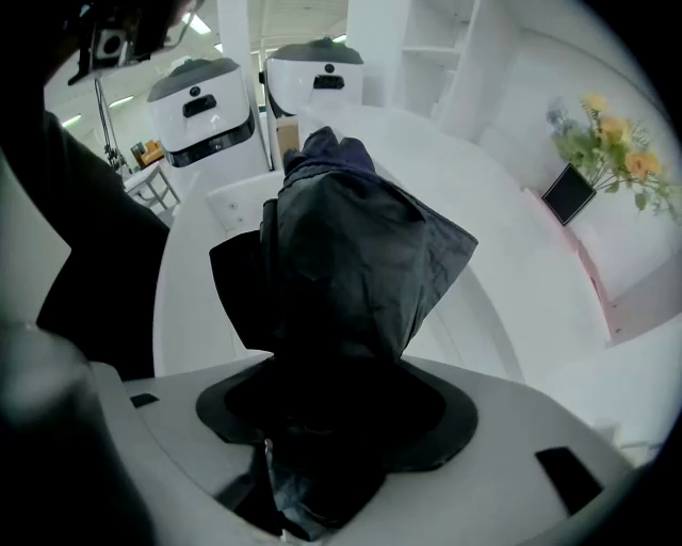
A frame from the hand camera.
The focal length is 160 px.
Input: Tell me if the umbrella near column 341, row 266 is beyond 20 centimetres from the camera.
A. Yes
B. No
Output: B
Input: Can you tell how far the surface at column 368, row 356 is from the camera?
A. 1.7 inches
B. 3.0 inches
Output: B
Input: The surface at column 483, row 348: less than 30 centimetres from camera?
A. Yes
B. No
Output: A
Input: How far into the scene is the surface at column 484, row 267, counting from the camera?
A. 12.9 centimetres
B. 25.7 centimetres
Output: A
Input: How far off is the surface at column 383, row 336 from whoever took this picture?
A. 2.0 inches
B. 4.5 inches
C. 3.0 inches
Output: C
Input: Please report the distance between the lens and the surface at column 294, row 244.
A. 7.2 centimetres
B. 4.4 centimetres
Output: A
